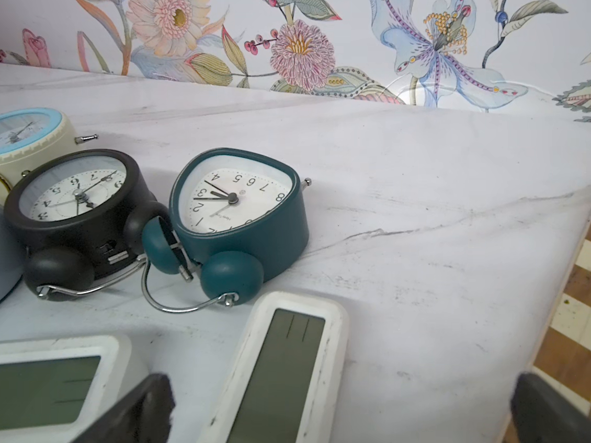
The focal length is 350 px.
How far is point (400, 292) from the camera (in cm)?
23.6
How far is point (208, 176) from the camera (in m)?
0.244
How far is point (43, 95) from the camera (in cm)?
44.8
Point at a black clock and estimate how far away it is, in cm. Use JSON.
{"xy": [81, 205], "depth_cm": 23.6}
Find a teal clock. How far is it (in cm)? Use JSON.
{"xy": [235, 223], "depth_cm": 21.8}
